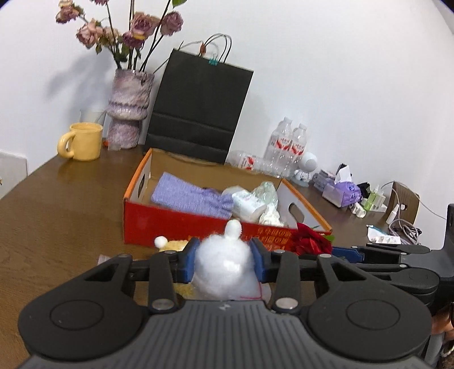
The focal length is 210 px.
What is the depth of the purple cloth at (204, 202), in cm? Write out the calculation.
Actual size ≈ 13.7 cm
Edges: (156, 186), (231, 212)
Size in pixels = √((231 - 156)² + (212 - 186)²) = 79 px
Distance = focal length × actual size / size in pixels = 210 × 13.7 / 79 = 36.4 cm
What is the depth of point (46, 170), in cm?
34.9
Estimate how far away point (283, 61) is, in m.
0.652
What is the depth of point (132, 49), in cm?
44.7
